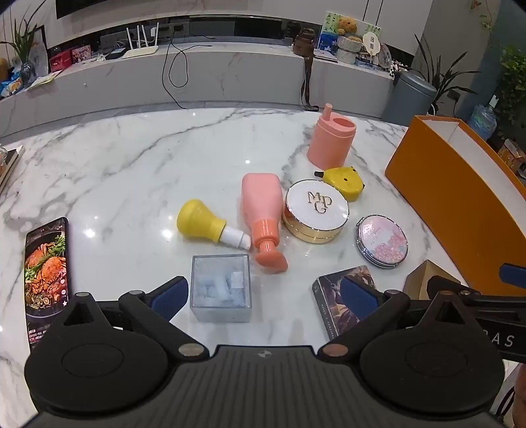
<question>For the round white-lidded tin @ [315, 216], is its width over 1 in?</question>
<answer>yep</answer>
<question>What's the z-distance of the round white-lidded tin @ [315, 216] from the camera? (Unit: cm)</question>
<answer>about 25.4 cm</answer>
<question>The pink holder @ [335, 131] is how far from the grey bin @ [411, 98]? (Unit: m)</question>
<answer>about 1.197 m</answer>
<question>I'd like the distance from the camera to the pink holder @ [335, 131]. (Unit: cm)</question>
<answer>about 29.6 cm</answer>
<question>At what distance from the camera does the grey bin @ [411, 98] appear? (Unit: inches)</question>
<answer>about 41.8 in</answer>
